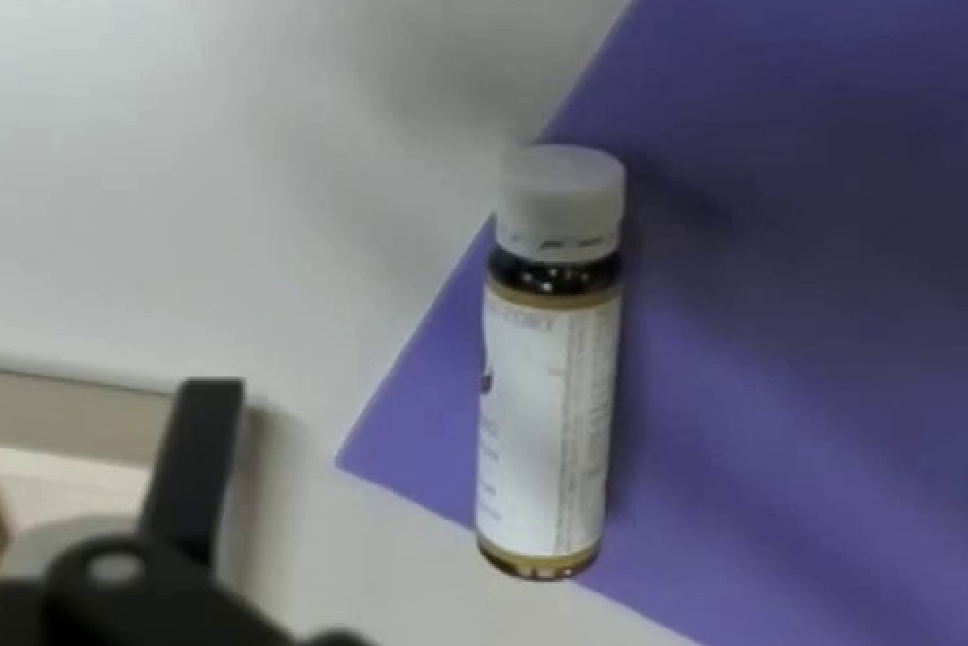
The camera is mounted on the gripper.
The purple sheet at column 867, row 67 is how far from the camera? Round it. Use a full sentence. Looking through the camera, the purple sheet is about 25 cm away.
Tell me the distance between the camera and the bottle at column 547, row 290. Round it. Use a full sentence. By my estimate, the bottle at column 547, row 290 is 24 cm from the camera.
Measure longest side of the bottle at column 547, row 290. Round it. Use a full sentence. Along its longest axis, the bottle at column 547, row 290 measures 8 cm.
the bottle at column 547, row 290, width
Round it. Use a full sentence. For the bottle at column 547, row 290, the width is 2 cm.
